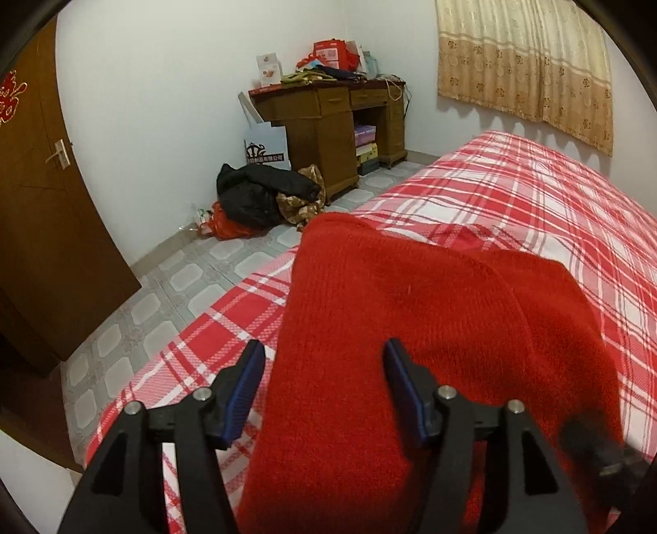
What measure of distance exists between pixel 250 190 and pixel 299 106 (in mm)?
572

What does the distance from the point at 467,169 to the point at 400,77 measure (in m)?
2.002

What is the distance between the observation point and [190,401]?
0.069 meters

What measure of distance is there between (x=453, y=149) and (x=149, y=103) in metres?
2.227

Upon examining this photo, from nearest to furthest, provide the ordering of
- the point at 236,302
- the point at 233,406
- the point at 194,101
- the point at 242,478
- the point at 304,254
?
1. the point at 233,406
2. the point at 242,478
3. the point at 304,254
4. the point at 236,302
5. the point at 194,101

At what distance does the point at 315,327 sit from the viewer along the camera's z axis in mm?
117

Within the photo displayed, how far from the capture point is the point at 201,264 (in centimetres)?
126.9

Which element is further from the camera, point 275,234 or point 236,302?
point 275,234

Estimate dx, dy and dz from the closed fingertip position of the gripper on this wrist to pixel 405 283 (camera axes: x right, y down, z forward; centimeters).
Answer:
(4.8, -3.3, 0.6)

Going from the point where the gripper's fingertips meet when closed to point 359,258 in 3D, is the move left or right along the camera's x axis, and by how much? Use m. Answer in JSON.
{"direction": "right", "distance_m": 0.023}

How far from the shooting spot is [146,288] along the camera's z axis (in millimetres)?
1189

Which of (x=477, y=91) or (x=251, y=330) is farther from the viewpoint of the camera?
(x=477, y=91)

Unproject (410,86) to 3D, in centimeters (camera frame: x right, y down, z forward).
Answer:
(75.7, -164.4, 157.1)

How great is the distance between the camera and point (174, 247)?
4.581ft

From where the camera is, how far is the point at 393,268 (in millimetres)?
143

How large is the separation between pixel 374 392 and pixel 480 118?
2.193m

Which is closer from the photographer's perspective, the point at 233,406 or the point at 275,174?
the point at 233,406

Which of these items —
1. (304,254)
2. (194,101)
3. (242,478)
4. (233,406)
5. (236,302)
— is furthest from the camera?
(194,101)

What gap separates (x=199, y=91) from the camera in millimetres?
1062

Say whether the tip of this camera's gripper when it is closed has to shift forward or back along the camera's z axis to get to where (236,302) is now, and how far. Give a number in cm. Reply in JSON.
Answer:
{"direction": "forward", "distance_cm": 6.9}

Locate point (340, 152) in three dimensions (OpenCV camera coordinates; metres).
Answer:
(0.119, -0.789, 1.407)

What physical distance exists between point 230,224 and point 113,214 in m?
0.741

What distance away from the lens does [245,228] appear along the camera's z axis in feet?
4.498

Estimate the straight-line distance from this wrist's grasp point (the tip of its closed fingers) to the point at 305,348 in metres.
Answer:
0.022

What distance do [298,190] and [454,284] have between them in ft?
4.095

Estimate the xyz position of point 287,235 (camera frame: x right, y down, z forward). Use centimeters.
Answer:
(-18.2, -23.9, 133.8)

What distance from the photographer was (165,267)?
1.307 metres
